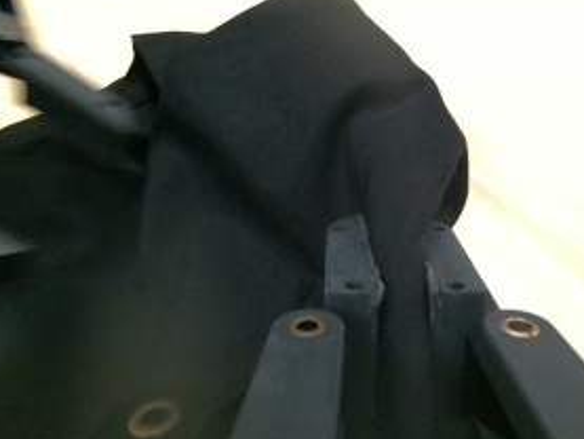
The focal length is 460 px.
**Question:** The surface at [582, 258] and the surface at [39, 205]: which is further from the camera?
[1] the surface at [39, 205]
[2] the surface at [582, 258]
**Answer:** 1

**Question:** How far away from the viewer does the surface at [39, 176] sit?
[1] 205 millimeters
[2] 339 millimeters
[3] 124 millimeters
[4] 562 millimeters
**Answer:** 1

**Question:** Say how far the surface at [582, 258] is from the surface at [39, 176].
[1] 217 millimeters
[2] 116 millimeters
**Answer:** 1

